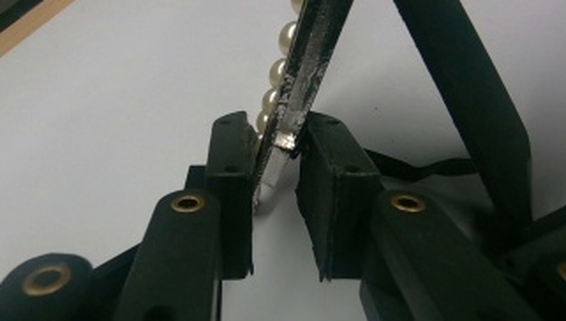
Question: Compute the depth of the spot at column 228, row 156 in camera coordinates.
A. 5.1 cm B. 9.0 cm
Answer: B. 9.0 cm

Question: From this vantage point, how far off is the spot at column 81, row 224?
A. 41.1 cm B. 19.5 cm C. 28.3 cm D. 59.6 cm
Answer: B. 19.5 cm

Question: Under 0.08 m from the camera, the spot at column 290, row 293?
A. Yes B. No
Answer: B. No

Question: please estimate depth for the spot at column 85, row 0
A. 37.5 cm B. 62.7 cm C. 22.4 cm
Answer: A. 37.5 cm

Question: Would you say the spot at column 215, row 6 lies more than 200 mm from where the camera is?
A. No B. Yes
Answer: B. Yes

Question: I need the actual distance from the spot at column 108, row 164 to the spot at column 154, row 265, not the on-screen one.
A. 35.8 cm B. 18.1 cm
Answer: B. 18.1 cm

